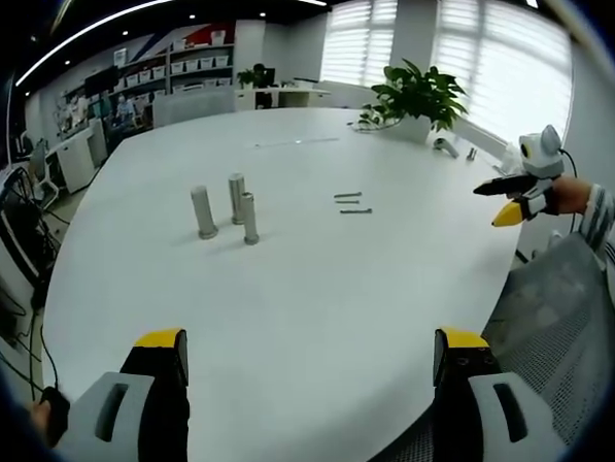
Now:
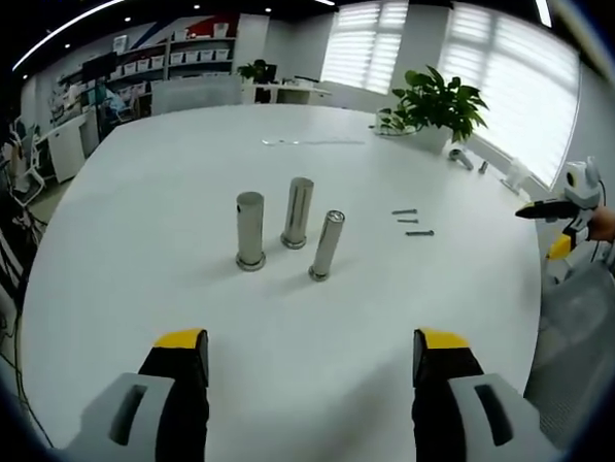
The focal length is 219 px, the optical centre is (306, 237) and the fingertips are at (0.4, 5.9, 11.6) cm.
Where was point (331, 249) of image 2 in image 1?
[251, 220]
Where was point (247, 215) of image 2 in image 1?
[198, 201]
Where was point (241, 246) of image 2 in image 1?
[200, 225]
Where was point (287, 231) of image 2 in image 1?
[234, 213]
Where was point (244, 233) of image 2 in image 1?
[199, 216]
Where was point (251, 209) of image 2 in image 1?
[199, 197]
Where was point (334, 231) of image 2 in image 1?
[248, 206]
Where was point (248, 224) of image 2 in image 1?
[200, 208]
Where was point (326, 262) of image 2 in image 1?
[251, 230]
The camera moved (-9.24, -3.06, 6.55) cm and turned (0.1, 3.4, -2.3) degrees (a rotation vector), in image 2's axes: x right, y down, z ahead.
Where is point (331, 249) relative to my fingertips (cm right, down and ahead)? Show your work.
Same point in image 1: (251, 220)
Lens distortion: small
Without the rotation = (251, 220) rotated by (-0.1, -3.4, 2.3) degrees = (238, 218)
Shift in x = 238 - 331 = -93 px
Pixels from centre = 238 - 306 = -68 px
Depth = (focal length * move right - pixels from centre * move ahead) / shift = (219 * (-9.24) - (-68) * 6.55) / (-93) = (-2023.56 - (-445.4)) / (-93) = -1578.16 / (-93) = 17.0 cm
Right of the camera = (x - centre x) * depth / focal length = (331 - 306) * 17.0 / 219 = 1.9 cm
Down from the camera = (y - centre y) * depth / focal length = (249 - 237) * 17.0 / 219 = 0.9 cm
From the fingertips = (right, down, depth) - fingertips = (1.9, 0.9, 17.0) - (0.4, 5.9, 11.6) = (1.5, -5.0, 5.4) cm
Between the fingers? no
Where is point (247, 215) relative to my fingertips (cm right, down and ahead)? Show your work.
Same point in image 1: (198, 201)
Lens distortion: too large to triangulate
Depth ~ 14.8 cm
Right of the camera ~ -4.1 cm
Down from the camera ~ -1.6 cm
From the fingertips = (right, down, depth) - fingertips = (-4.1, -1.6, 14.8) - (0.4, 5.9, 11.6) = (-4.5, -7.5, 3.2) cm
Between the fingers? no
